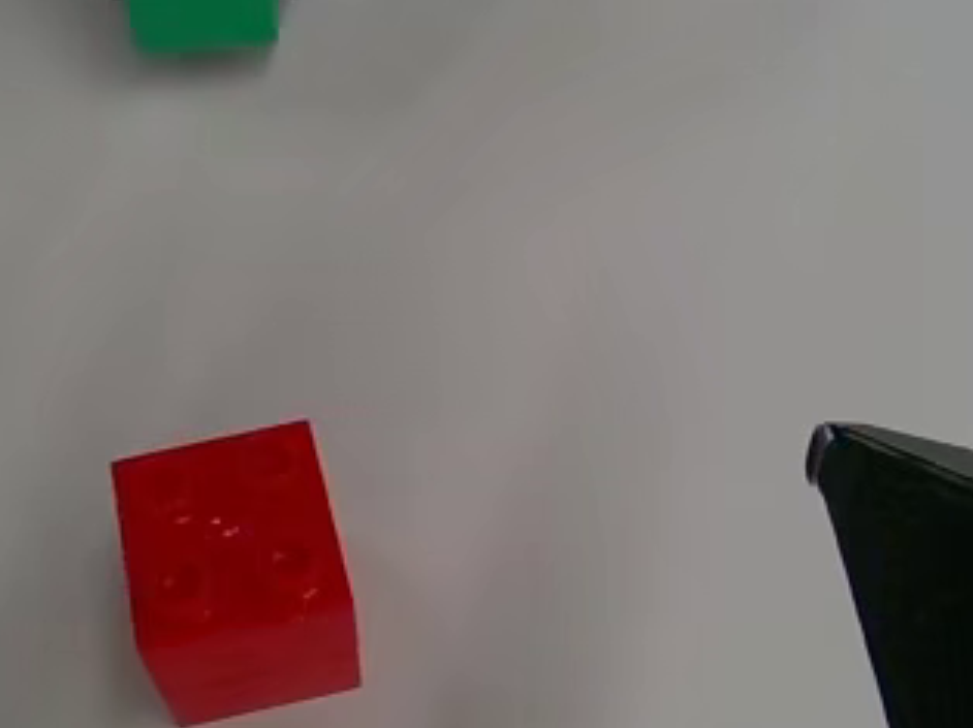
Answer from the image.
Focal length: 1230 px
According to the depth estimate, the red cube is 17.2cm from the camera.
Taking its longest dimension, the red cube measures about 4.4cm.
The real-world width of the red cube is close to 3.1cm.
